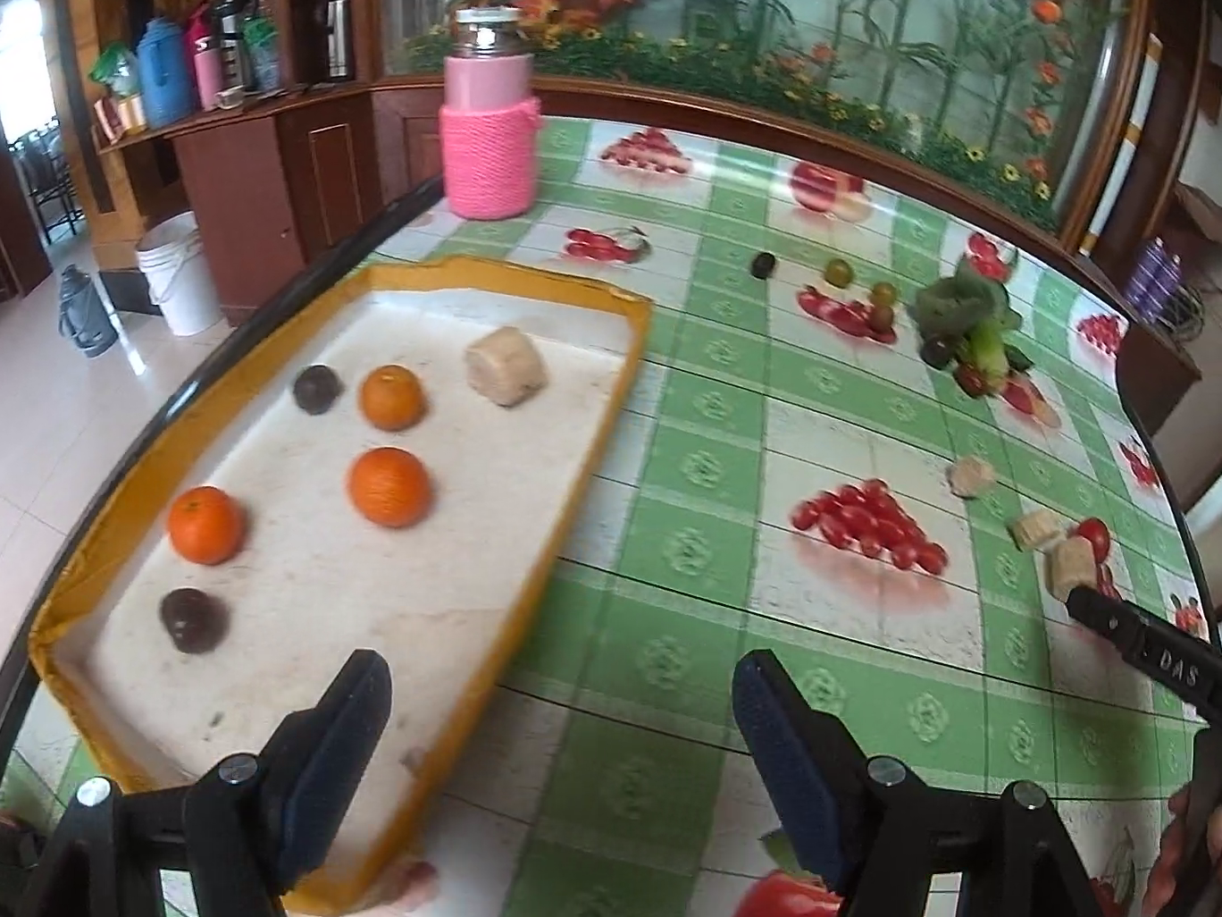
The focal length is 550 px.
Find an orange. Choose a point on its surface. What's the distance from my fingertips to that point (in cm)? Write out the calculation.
Where the fingertips would meet: at (558, 653), depth ≈ 13.1 cm
Orange: at (391, 489), depth ≈ 20.9 cm
Forward = object depth − fingertip depth = 20.9 − 13.1 = 7.8 cm
Right of the fingertips ≈ -6.5 cm
Down from the fingertips ≈ -4.3 cm
Total distance = √(forward² + right² + down²) = √(7.8² + (-6.5)² + (-4.3)²) = 11.0 cm
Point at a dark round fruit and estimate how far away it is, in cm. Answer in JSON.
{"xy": [193, 618], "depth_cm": 17.7}
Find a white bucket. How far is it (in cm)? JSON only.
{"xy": [168, 255], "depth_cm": 125.4}
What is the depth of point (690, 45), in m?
0.852
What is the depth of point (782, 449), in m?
0.268
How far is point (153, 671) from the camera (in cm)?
17.7
